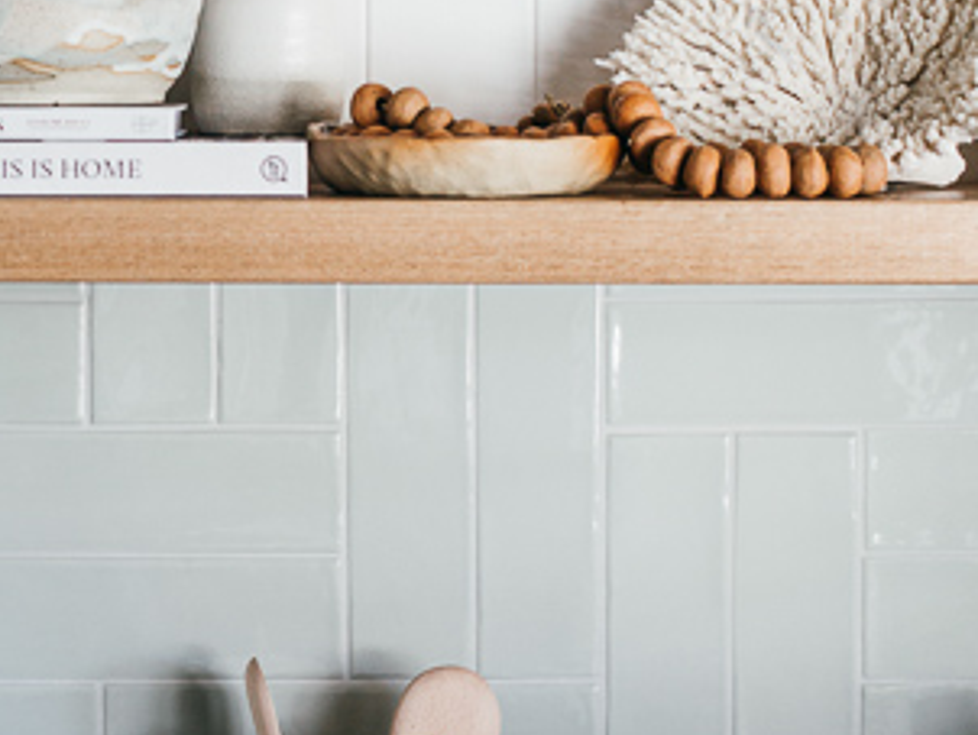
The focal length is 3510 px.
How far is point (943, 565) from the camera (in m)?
2.116
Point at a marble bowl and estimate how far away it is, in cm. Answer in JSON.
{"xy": [14, 24], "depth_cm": 194.7}
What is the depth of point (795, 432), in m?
2.118
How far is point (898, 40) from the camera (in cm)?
204.4
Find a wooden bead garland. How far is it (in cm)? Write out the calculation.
Location: (642, 144)
Edges: (351, 105), (888, 176)
Apparent size = √((888 - 351)² + (176 - 105)²) = 542 px
Actual size ≈ 29.9 cm
Distance = focal length × actual size / apparent size = 3510 × 29.9 / 542 = 193.6 cm
